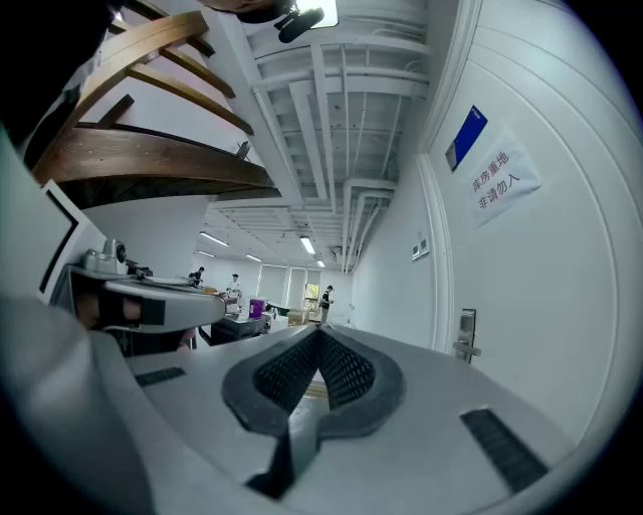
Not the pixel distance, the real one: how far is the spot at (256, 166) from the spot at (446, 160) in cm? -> About 153 cm.
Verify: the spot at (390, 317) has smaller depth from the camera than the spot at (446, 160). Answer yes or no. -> No.
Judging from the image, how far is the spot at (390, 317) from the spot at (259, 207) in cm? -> About 228 cm.
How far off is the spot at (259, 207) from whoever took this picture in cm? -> About 224 cm.
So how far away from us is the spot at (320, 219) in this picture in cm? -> About 290 cm.
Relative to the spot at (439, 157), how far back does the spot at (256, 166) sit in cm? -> About 74 cm.
